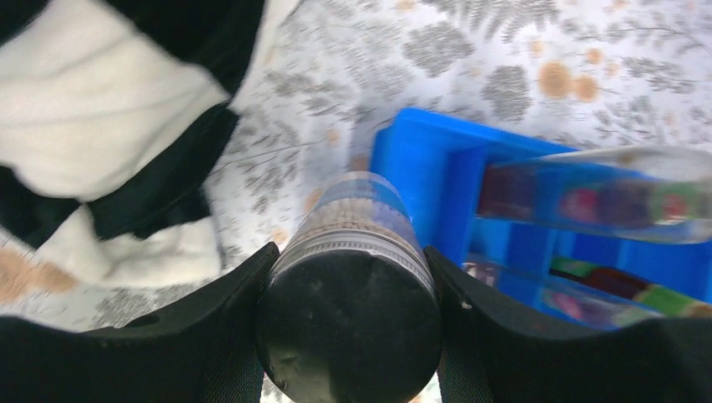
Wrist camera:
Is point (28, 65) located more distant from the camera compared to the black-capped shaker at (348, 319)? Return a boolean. True
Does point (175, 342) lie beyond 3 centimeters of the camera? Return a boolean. True
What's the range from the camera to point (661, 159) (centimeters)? 19.3 centimeters or so.
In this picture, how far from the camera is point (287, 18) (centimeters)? 33.8 centimeters from the camera.
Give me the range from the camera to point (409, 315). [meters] That's 0.095 meters.
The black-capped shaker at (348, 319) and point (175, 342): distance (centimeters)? Looks like 4.5 centimeters.
